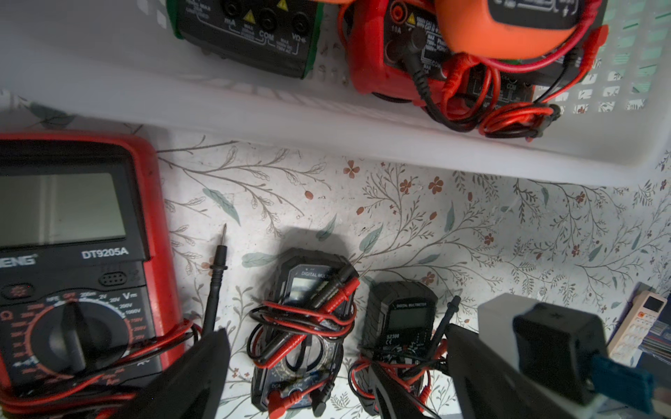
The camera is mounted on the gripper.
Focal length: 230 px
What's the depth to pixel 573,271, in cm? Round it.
roughly 34 cm
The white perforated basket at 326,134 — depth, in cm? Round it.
roughly 8 cm
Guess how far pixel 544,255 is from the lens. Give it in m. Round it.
roughly 0.31 m
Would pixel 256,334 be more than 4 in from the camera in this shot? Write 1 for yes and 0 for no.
1
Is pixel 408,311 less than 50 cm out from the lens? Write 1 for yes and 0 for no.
1
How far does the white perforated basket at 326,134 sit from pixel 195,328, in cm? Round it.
roughly 18 cm
